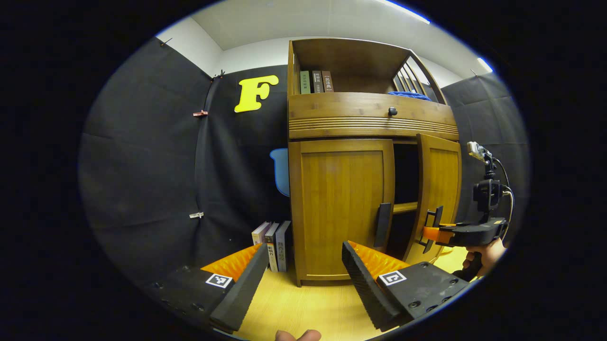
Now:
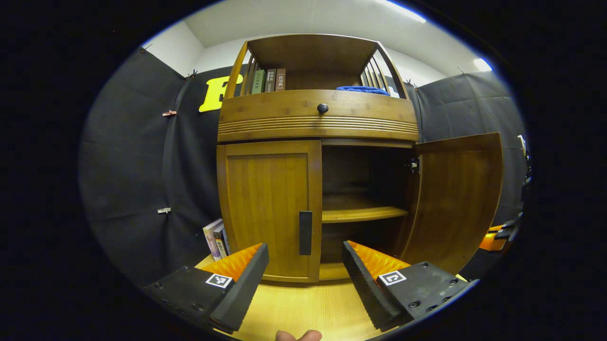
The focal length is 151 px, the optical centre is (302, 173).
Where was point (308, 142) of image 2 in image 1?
[382, 141]
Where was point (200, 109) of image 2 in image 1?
[236, 109]
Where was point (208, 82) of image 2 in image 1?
[241, 83]
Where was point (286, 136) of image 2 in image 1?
[363, 134]
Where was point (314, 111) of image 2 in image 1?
[384, 113]
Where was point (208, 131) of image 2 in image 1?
[247, 132]
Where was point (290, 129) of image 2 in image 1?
[366, 128]
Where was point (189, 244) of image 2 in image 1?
[221, 250]
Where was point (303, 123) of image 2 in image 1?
[376, 123]
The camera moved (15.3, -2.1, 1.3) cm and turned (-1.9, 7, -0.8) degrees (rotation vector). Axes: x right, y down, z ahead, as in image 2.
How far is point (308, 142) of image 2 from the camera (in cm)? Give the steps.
Same point in image 1: (382, 141)
Lens distortion: too large to triangulate
Depth ≈ 35.8 cm
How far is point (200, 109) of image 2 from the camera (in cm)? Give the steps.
Same point in image 1: (236, 109)
Lens distortion: too large to triangulate
Depth ≈ 75.9 cm
